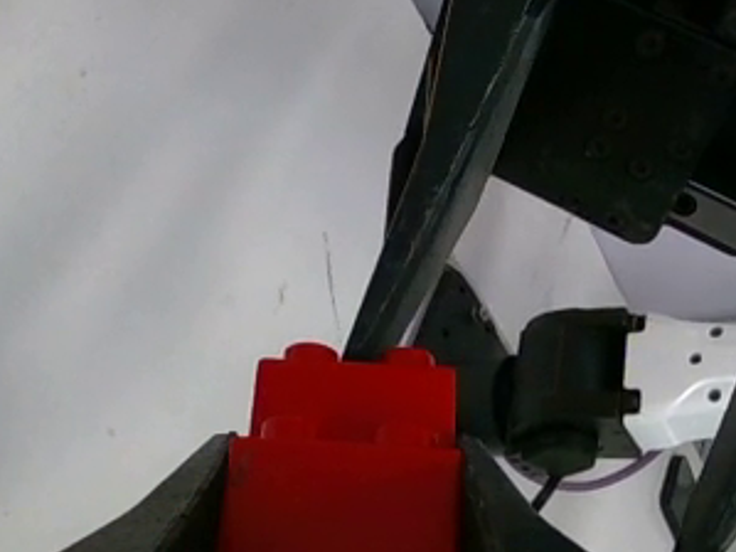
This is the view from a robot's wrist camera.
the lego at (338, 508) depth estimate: 123mm.
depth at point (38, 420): 396mm.
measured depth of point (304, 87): 577mm.
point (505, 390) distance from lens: 565mm.
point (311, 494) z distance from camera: 124mm.
